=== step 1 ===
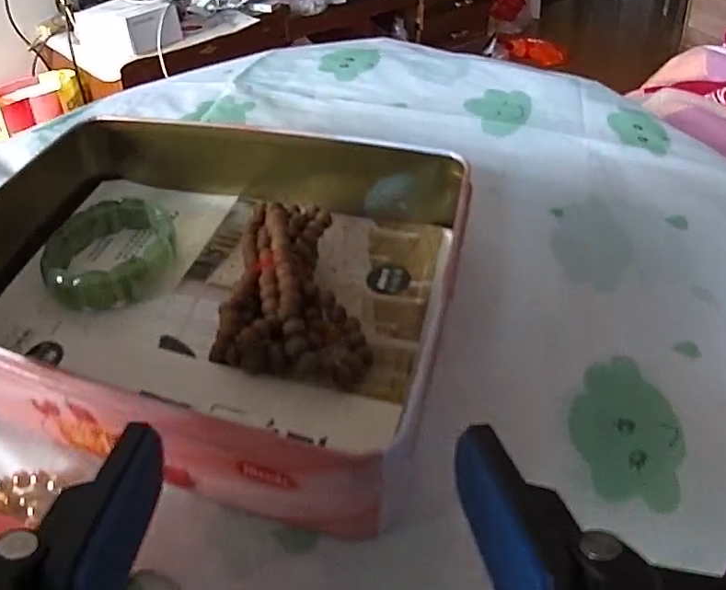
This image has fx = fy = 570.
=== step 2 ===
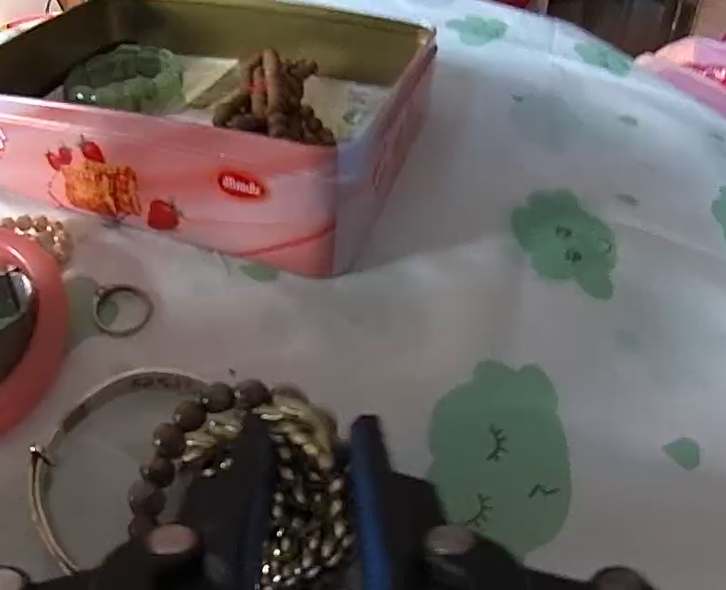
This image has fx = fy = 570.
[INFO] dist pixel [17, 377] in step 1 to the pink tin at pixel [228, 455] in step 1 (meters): 0.074
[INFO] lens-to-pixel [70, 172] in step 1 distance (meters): 0.255
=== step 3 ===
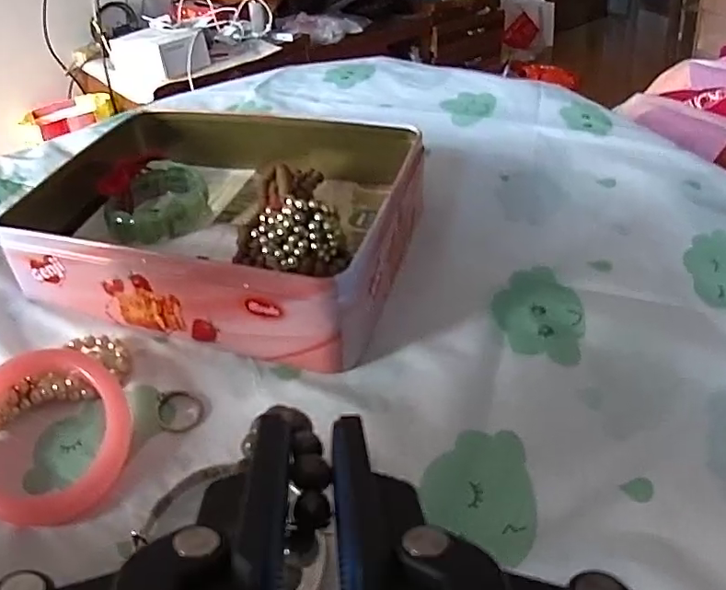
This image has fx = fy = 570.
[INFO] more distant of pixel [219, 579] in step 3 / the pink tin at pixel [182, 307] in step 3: pink tin at pixel [182, 307] in step 3
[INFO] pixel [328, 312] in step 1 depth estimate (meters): 0.200
